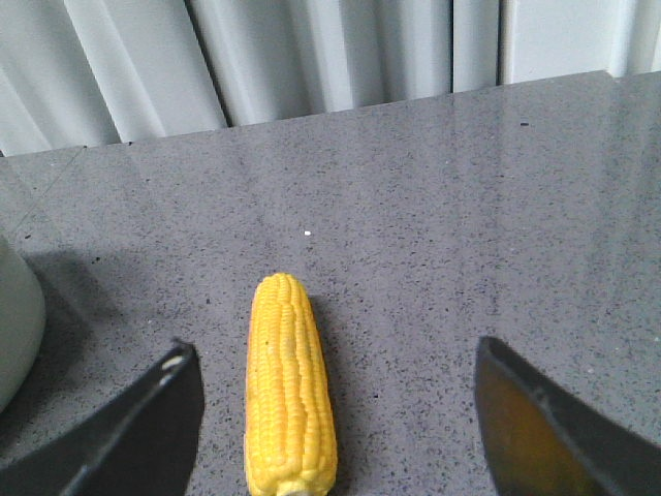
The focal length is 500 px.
* **the corn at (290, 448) separation from fingertips (mm):** 156
